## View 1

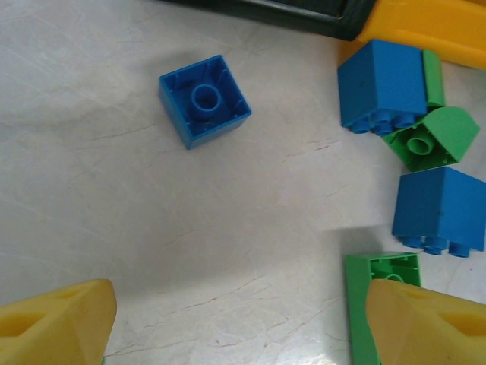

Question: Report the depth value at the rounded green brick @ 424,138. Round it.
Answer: The camera is 17 cm from the rounded green brick @ 424,138.

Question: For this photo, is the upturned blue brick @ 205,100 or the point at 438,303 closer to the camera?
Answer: the point at 438,303

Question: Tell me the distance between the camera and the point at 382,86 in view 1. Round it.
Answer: Depth: 15 cm.

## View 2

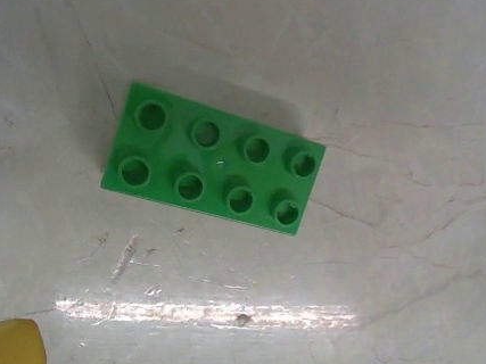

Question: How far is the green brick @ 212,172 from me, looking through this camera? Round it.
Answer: I'd estimate 13 cm.

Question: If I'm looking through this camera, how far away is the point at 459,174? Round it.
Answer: Approximately 18 cm.

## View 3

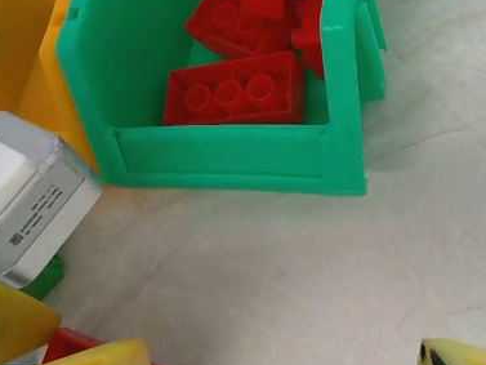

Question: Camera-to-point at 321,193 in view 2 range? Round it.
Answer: Approximately 17 cm.

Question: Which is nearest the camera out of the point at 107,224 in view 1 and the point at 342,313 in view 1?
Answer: Pretty sure it's the point at 107,224 in view 1.

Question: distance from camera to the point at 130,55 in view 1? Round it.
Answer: 15 cm or so.

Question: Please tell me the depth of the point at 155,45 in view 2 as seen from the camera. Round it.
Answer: 14 cm, roughly.

